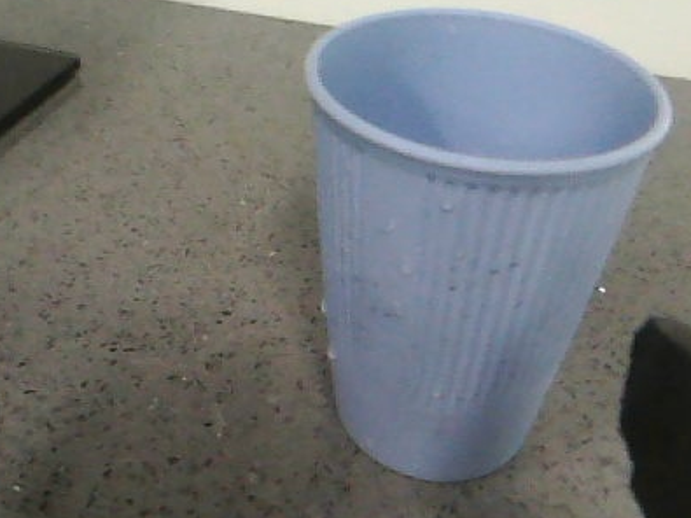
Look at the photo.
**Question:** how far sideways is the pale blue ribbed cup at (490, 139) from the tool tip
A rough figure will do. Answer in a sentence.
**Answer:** The lateral move that lines the hand up with the pale blue ribbed cup at (490, 139) is 5 cm right.

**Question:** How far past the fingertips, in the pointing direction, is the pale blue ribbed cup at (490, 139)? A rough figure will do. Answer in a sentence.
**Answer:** Moving straight along its axis, the tool tip reaches the level of the pale blue ribbed cup at (490, 139) after 12 cm.

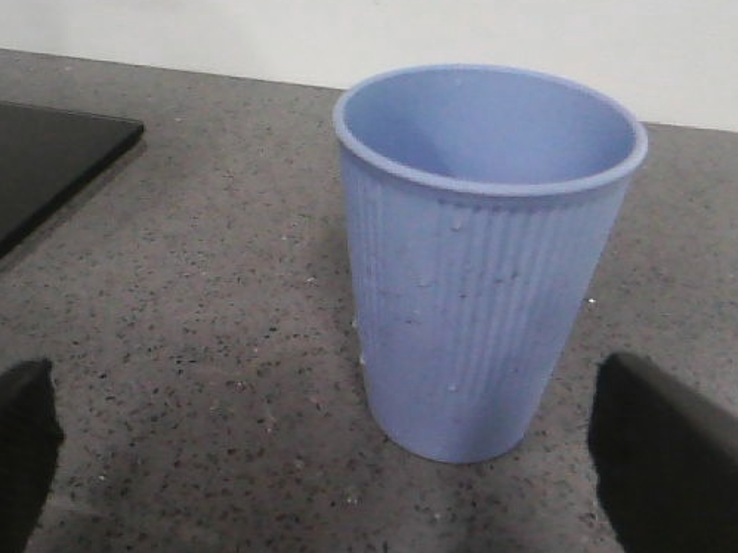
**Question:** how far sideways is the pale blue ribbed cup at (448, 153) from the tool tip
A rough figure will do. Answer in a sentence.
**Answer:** The lateral move that lines the hand up with the pale blue ribbed cup at (448, 153) is 4 cm right.

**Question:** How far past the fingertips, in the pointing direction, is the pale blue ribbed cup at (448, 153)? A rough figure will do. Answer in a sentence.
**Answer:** Moving straight along its axis, the tool tip reaches the level of the pale blue ribbed cup at (448, 153) after 13 cm.

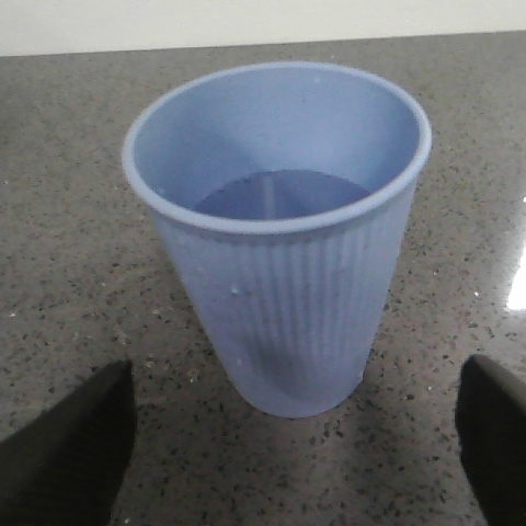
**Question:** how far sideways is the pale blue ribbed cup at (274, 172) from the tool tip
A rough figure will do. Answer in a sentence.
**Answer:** The lateral move that lines the hand up with the pale blue ribbed cup at (274, 172) is 1 cm left.

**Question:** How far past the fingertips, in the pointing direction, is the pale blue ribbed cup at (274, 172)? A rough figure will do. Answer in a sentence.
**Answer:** Moving straight along its axis, the tool tip reaches the level of the pale blue ribbed cup at (274, 172) after 8 cm.

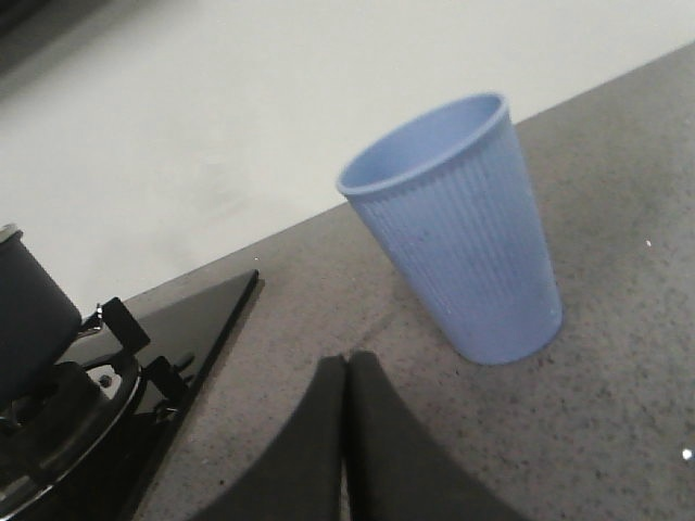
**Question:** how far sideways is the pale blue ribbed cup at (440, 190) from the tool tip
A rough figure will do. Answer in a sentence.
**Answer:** The lateral move that lines the hand up with the pale blue ribbed cup at (440, 190) is 3 cm right.

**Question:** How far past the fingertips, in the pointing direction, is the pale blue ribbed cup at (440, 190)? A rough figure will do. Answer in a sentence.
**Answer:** Moving straight along its axis, the tool tip reaches the level of the pale blue ribbed cup at (440, 190) after 10 cm.

